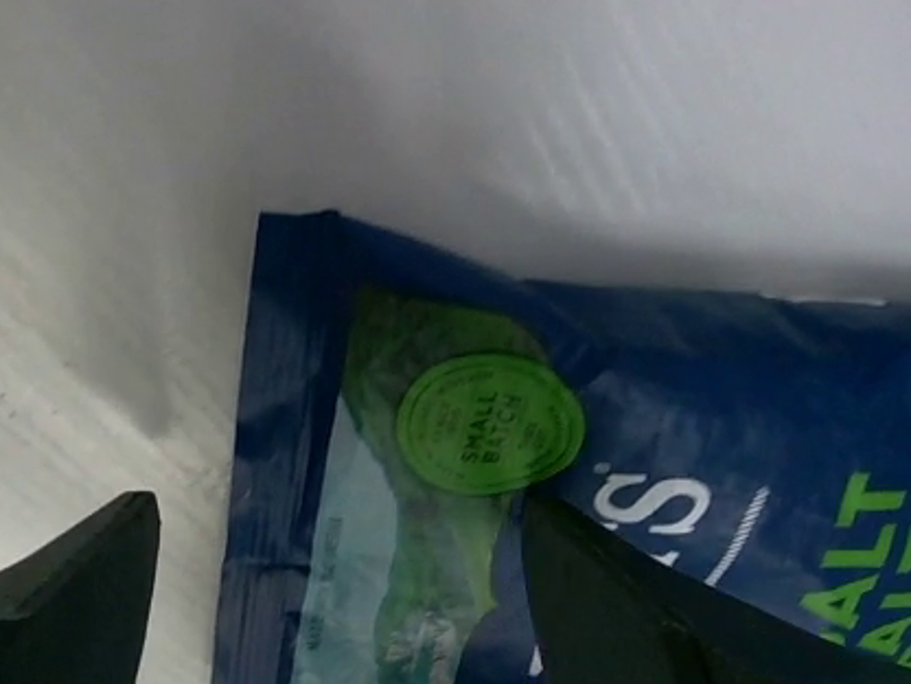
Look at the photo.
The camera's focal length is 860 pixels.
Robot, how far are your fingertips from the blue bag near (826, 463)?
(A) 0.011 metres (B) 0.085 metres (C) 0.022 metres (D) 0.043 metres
(B) 0.085 metres

